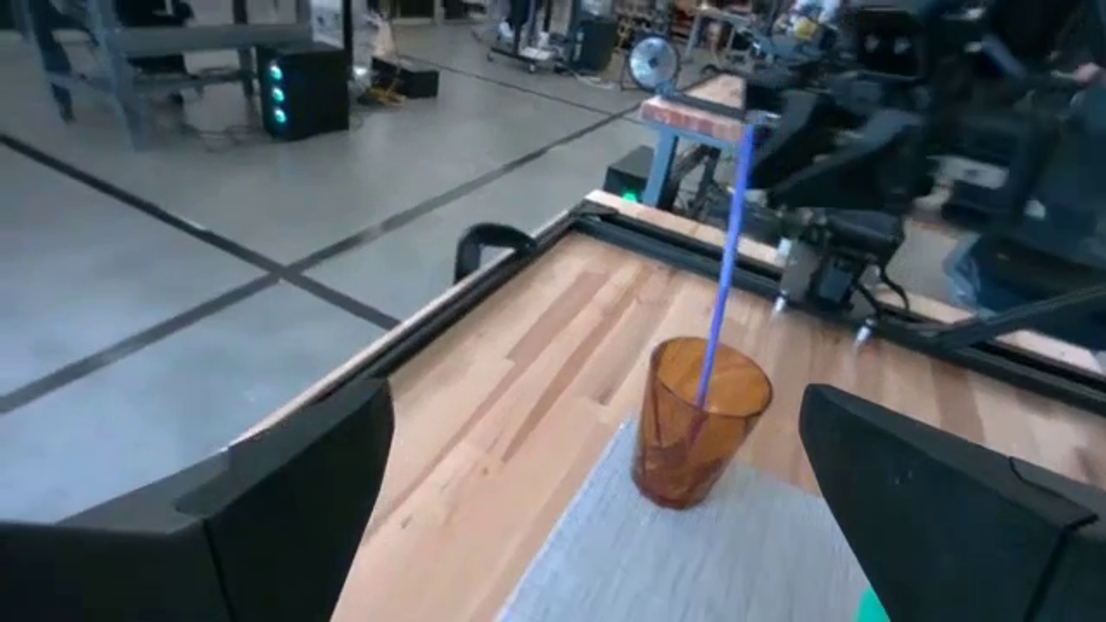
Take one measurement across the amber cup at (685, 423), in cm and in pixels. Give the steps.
True size ≈ 7.8 cm
Opposite edges: (642, 415), (749, 435)
Size in pixels = √((749 − 642)² + (435 − 415)²) = 109 px
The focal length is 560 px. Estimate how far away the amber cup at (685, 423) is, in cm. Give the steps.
Distance from the camera = focal length × true size / size in pixels = 560 × 7.8 / 109 = 40.1 cm
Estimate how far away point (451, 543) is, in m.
0.400
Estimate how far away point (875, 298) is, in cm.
77.1
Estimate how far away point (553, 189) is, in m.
3.443
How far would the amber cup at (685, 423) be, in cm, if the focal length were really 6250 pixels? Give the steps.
Distance from the camera = focal length × true size / size in pixels = 6250 × 7.8 / 109 = 447.2 cm
